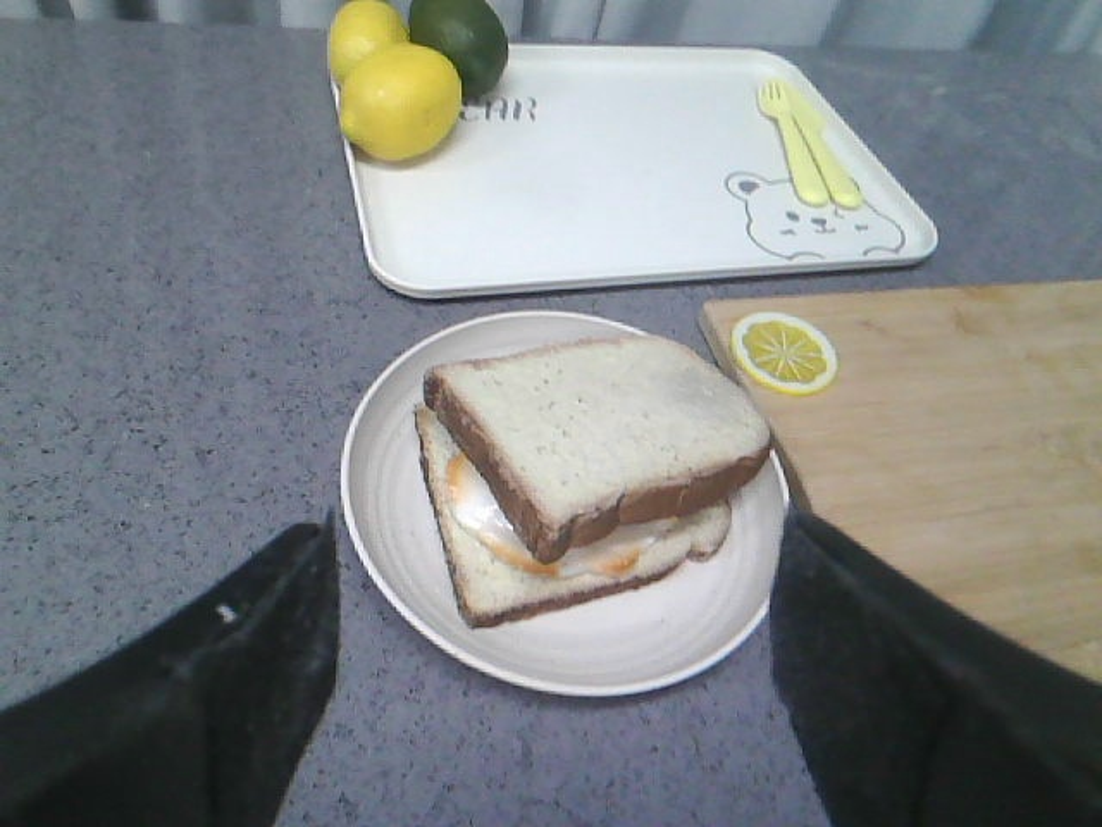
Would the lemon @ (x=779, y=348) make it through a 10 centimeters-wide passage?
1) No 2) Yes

2

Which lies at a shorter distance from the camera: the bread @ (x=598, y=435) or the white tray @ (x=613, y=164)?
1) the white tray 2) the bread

2

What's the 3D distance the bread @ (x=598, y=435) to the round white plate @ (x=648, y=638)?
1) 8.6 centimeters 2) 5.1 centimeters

1

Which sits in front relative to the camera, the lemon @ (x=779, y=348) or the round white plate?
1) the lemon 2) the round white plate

2

